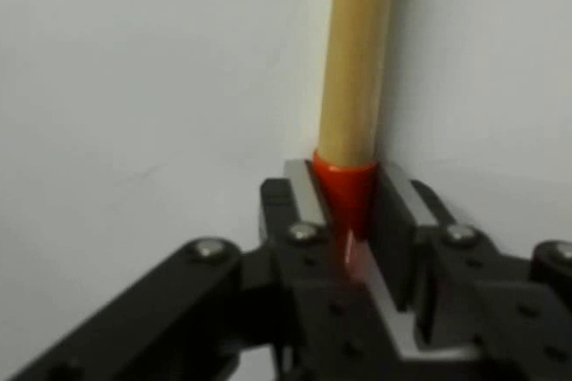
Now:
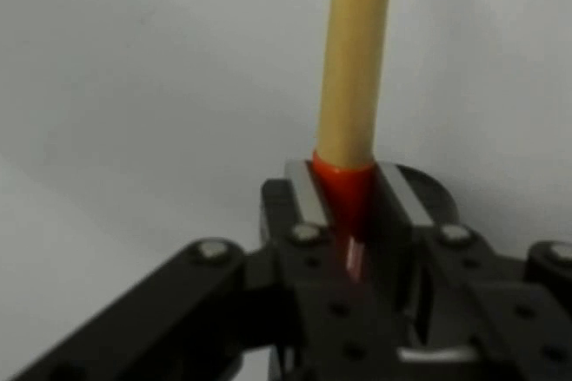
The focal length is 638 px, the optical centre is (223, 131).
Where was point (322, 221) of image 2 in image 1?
on the gripper
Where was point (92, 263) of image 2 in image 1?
out of view
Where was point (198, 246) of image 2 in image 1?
on the gripper
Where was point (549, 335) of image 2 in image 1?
on the gripper
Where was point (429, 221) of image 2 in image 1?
on the gripper
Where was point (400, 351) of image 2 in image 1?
on the gripper
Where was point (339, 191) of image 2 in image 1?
on the gripper
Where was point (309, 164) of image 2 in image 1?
on the gripper
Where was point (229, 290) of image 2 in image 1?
on the gripper
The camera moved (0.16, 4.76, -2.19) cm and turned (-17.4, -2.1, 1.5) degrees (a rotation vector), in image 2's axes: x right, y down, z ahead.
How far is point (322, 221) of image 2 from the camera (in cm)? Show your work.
Match in image 1: it moves with the camera, so can't triangulate
Depth by eye ≈ 13.4 cm
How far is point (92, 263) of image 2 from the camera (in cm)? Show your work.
Match in image 1: out of view, so can't triangulate
Depth by eye ≈ 36.7 cm
